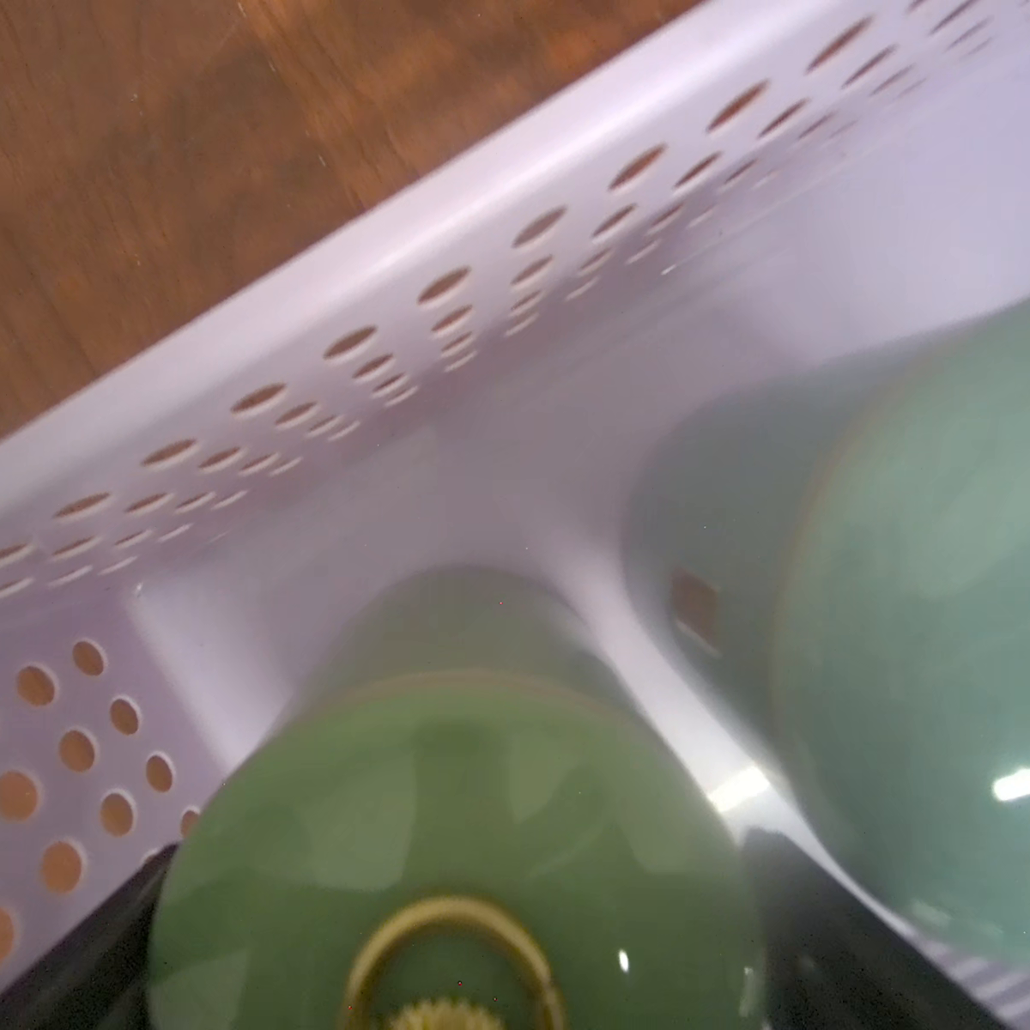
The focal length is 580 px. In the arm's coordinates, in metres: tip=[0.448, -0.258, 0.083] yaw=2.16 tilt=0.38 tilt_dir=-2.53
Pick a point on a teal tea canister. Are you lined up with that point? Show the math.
Teal tea canister: at (970, 552)
Where the gripper would land: (483, 703)
Error right in the picture ~ 0.055 m
Error up in the picture ~ 0.050 m
Picture right, in the arm's axes = (cos(yaw), sin(yaw)) = (cos(2.16), sin(2.16)) = (-0.556, 0.831)
Picture up, in the arm's axes = (-sin(yaw), cos(yaw)) = (-0.831, -0.556)
Move = error right * picture right + error up * picture up = 0.055 * (-0.556, 0.831) + 0.050 * (-0.831, -0.556) = (-0.072, 0.018) m
Target = tip + move = (0.448, -0.258) + (-0.072, 0.018) = (0.376, -0.240) m
Length of the move = sqrt((-0.072)**2 + 0.018**2) = 0.074 m
Lined up (within 0.02 m)? 0.074 >= 0.02, so no
